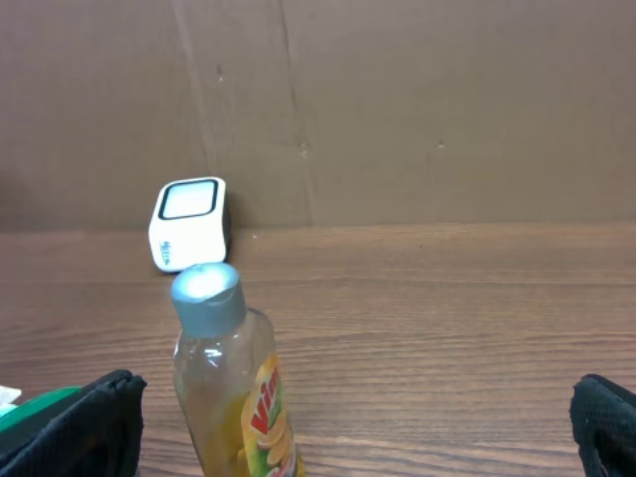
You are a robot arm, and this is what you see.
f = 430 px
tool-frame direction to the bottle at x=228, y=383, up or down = down
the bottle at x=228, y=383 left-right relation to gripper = left
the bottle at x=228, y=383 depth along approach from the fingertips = 8.3 cm
